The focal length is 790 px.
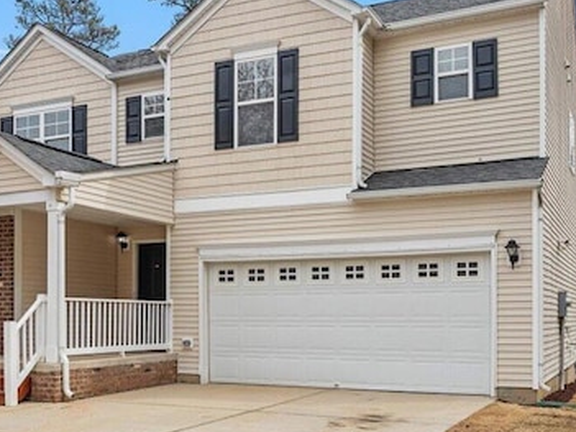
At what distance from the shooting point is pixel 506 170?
1173cm

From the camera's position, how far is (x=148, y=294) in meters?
15.0

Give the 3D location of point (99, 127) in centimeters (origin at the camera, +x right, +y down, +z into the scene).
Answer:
(-378, -178, 1568)

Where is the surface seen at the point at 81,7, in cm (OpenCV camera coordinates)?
(-821, -828, 3105)

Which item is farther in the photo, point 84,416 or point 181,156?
point 181,156

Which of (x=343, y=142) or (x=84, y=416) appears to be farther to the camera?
(x=343, y=142)

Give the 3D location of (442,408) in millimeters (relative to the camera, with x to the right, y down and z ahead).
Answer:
(1993, 2487, 10355)

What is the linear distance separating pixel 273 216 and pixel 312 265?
3.41 feet

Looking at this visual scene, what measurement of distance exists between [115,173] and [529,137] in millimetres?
6328

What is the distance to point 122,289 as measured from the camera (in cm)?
1488

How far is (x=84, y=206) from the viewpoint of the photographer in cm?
1152

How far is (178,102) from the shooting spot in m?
14.0

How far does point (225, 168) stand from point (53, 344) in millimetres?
4175

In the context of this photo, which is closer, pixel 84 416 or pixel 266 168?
pixel 84 416

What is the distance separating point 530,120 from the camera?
12.2 m

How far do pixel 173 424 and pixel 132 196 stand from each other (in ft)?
15.3

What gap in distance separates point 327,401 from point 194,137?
208 inches

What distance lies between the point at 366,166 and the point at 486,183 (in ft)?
7.54

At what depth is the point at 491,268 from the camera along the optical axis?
11.5 m

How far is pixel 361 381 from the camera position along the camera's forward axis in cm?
1238

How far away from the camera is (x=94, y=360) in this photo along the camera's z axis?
11.8 m
